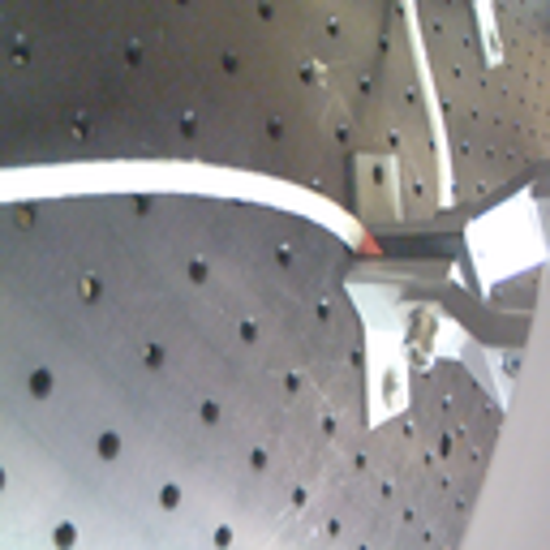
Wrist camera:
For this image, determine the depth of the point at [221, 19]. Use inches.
roughly 5.7in

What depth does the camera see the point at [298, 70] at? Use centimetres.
roughly 16.5cm

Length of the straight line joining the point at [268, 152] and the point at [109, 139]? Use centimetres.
roughly 5.7cm

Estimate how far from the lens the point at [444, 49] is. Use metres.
roughly 0.232m

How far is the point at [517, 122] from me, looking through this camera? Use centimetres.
roughly 29.3cm

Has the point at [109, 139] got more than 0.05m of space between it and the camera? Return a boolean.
true

